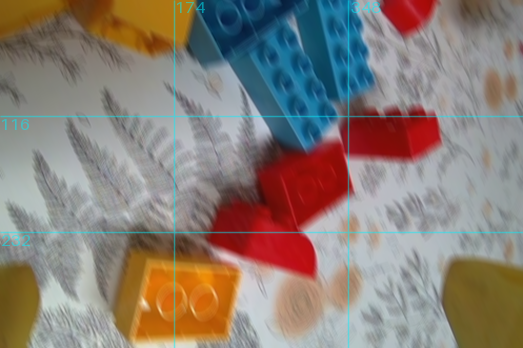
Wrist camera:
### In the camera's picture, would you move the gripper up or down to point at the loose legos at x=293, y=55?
up

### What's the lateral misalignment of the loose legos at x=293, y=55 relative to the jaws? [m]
right: 0.029m

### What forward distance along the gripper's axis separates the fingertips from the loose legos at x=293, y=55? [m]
0.139m

